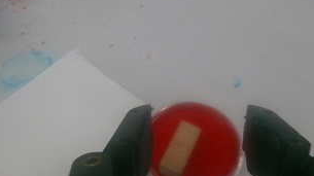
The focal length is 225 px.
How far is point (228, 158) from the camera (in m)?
0.169
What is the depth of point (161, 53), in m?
0.238
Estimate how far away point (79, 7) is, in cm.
26.9
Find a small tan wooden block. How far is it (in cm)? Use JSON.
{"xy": [180, 148], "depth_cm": 14.8}
